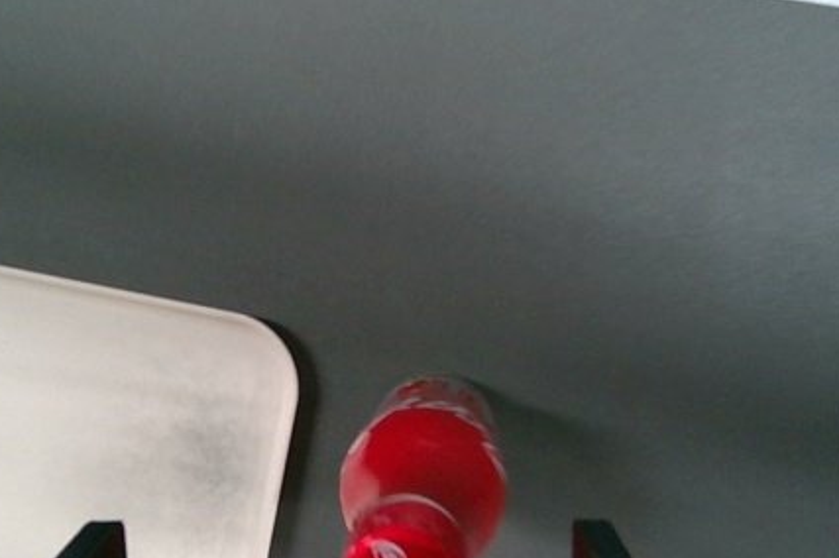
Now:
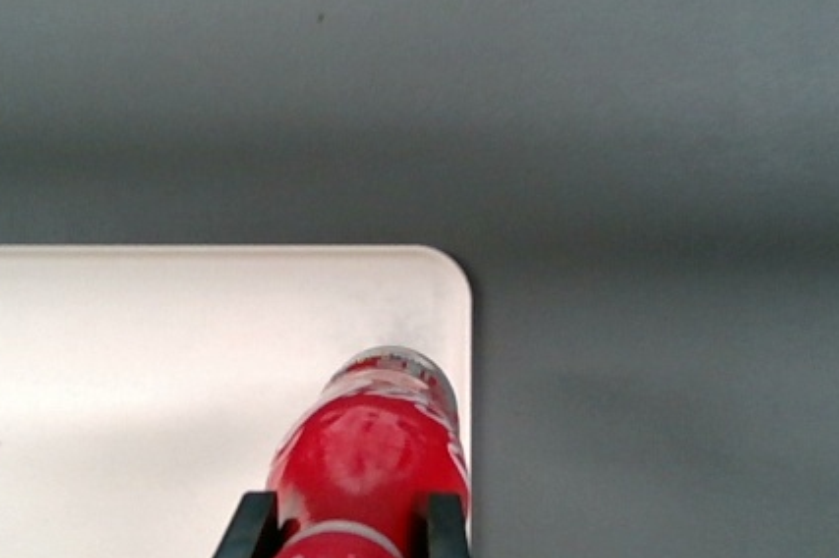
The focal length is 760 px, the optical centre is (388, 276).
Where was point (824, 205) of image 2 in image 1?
[799, 361]
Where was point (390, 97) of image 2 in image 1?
[250, 105]
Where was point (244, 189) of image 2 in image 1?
[40, 191]
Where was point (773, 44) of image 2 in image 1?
[774, 130]
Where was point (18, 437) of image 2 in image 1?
out of view
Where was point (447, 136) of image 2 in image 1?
[315, 172]
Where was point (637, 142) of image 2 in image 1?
[566, 228]
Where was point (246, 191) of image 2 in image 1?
[42, 194]
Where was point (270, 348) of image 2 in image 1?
[34, 407]
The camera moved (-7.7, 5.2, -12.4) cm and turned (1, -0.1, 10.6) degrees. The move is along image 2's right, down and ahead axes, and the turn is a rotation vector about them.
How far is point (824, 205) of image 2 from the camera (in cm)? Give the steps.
In image 1: (799, 361)
Lens distortion: small
With the camera's turn undone = (799, 361) rotated by (-1, 0.1, -10.6) degrees = (811, 297)
Disparity in y = 297 - 205 = 92 px
Pixels from centre = 297 - 276 = 21 px
Depth = (focal length * move down - pixels from centre * move ahead) / disparity = (760 * 5.2 - 21 * (-12.4)) / 92 = (3952 - (-260.4)) / 92 = 4212.4 / 92 = 45.8 cm
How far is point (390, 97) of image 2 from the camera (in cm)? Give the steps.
In image 1: (250, 105)
Lens distortion: small
With the camera's turn undone = (250, 105) rotated by (-1, 0.1, -10.6) degrees = (224, 147)
Disparity in x = 224 - 390 = -166 px
Pixels from centre = 224 - 388 = -164 px
Depth = (focal length * move right - pixels from centre * move ahead) / disparity = (760 * (-7.7) - (-164) * (-12.4)) / (-166) = (-5852 - 2033.6) / (-166) = -7885.6 / (-166) = 47.5 cm
